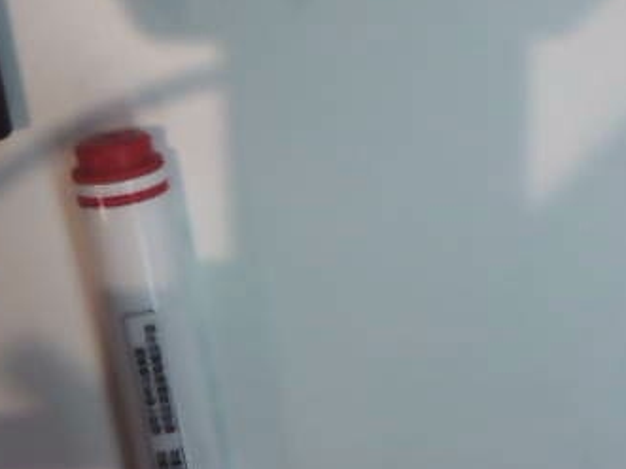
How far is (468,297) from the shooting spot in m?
0.170

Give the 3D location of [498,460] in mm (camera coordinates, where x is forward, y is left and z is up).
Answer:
(183, -39, -48)

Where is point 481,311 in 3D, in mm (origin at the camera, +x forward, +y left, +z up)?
(171, -34, -15)

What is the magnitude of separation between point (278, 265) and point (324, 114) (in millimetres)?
31

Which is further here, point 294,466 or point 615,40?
point 294,466

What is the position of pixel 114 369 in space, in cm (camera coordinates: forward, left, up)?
(16.9, 3.8, -2.6)

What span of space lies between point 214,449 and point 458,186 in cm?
6.9

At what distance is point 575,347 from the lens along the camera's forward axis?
0.175m

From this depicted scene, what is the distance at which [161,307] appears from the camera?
0.507 feet

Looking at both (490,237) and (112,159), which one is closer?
(112,159)

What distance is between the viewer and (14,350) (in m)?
0.167

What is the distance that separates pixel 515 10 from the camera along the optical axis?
152mm

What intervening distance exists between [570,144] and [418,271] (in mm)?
38

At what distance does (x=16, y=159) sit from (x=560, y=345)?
0.365 ft

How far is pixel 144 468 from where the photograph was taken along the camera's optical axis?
0.164 m

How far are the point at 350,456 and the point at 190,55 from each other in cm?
8.8

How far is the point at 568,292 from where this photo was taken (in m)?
0.171

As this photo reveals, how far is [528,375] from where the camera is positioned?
0.177 meters

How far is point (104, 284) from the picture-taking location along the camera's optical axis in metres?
0.153

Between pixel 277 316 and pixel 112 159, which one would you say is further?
pixel 277 316

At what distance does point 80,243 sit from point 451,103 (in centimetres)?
7.3
